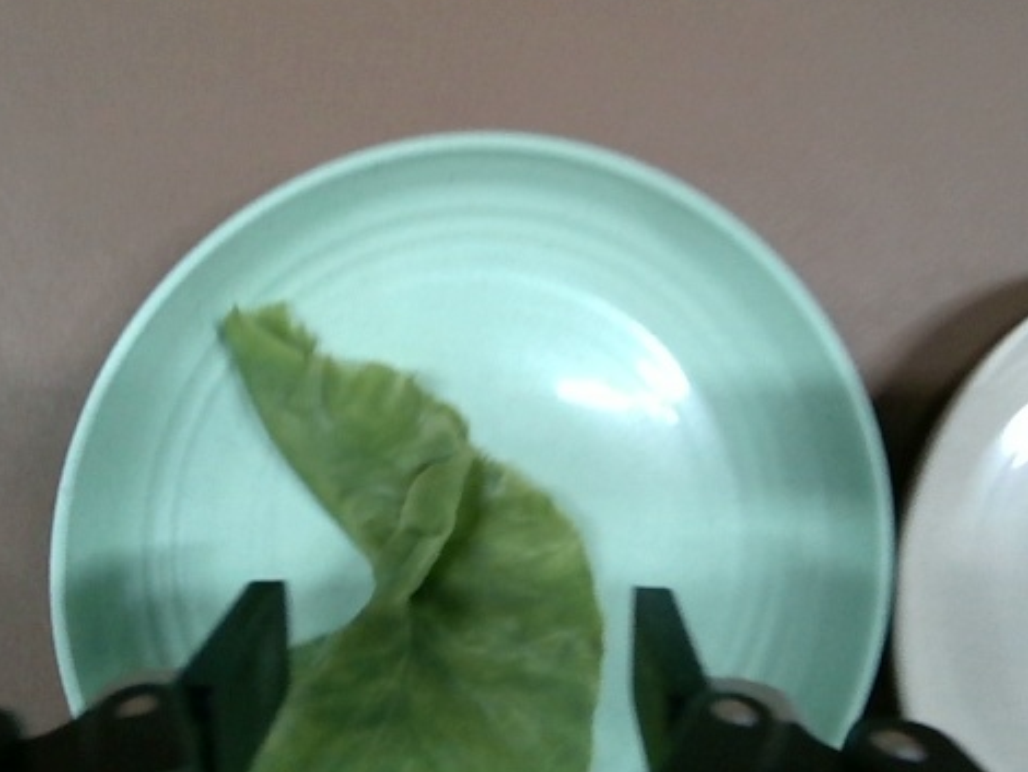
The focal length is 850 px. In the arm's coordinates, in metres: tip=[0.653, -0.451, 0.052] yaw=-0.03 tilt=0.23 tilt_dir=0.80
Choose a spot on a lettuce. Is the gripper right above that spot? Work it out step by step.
Lettuce: pixel (429, 624)
Going straight down, the gripper lands at: (445, 603)
Offset right in the picture ≈ -0.004 m
Offset up in the picture ≈ -0.004 m
Picture right, in the arm's axes = (cos(yaw), sin(yaw)) = (cos(-0.03), sin(-0.03)) = (1.000, -0.030)
Picture up, in the arm's axes = (-sin(yaw), cos(yaw)) = (0.030, 1.000)
Move = offset right × picture right + offset up × picture up = -0.004 × (1.000, -0.030) + (-0.004) × (0.030, 1.000) = (-0.004, -0.004) m
Goal = tip + move = (0.653, -0.451) + (-0.004, -0.004) = (0.649, -0.455) m
Distance to move = √((-0.004)² + (-0.004)²) = 0.006 m
Lined up (within 0.02 m)? 0.006 < 0.02, so yes
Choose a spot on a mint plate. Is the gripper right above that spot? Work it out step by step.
Mint plate: pixel (681, 340)
Going straight down, the gripper lands at: (445, 603)
Offset right in the picture ≈ 0.062 m
Offset up in the picture ≈ 0.062 m
Picture right, in the arm's axes = (cos(yaw), sin(yaw)) = (cos(-0.03), sin(-0.03)) = (1.000, -0.030)
Picture up, in the arm's axes = (-sin(yaw), cos(yaw)) = (0.030, 1.000)
Move = offset right × picture right + offset up × picture up = 0.062 × (1.000, -0.030) + 0.062 × (0.030, 1.000) = (0.064, 0.060) m
Goal = tip + move = (0.653, -0.451) + (0.064, 0.060) = (0.717, -0.391) m
Distance to move = √(0.064² + 0.060²) = 0.088 m
Lined up (within 0.02 m)? 0.088 ≥ 0.02, so no
